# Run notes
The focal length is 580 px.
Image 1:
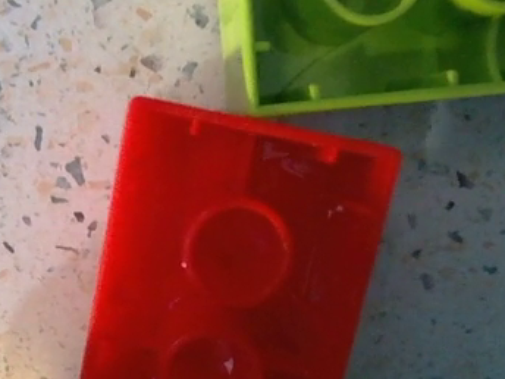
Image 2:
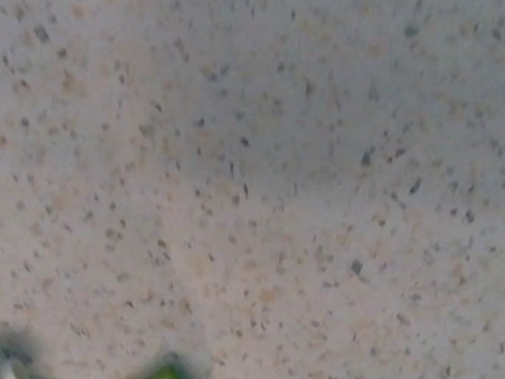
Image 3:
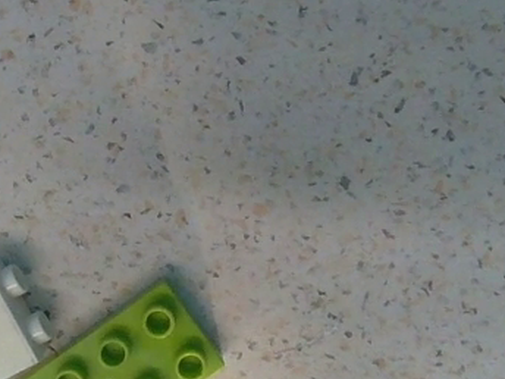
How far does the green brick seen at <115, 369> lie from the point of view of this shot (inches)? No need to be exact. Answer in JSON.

{"value_in": 6}

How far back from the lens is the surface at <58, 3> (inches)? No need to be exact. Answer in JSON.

{"value_in": 7}

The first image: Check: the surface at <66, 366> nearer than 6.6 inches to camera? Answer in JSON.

{"value": true}

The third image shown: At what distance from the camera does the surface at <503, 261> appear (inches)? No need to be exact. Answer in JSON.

{"value_in": 7}

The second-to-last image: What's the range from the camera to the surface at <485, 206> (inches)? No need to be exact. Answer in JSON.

{"value_in": 7}

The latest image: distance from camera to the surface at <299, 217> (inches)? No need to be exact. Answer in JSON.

{"value_in": 7}

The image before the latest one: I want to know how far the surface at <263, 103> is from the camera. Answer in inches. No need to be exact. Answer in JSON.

{"value_in": 6}

